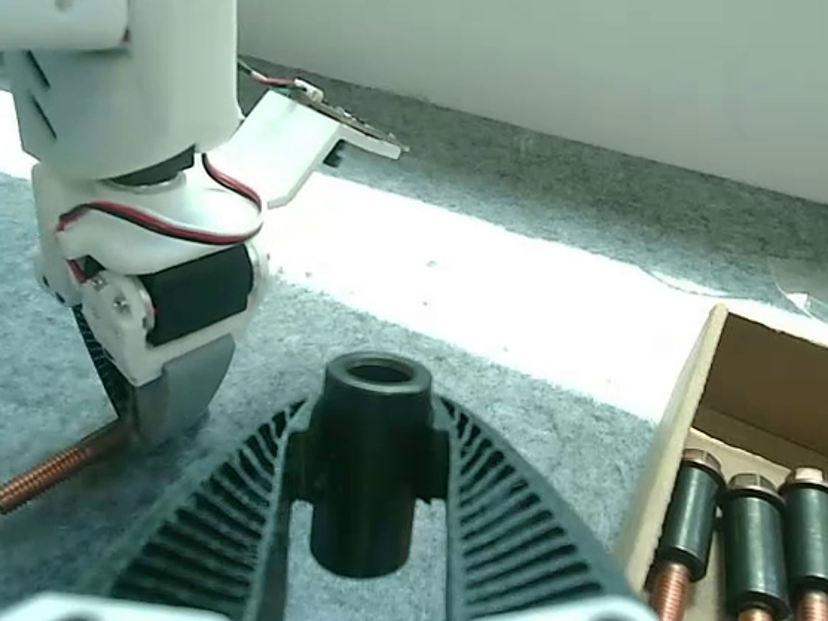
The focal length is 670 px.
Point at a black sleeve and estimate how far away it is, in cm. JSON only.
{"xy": [367, 464], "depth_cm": 11.6}
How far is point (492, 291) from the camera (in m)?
0.328
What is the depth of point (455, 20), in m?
0.450
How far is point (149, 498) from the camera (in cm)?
22.9
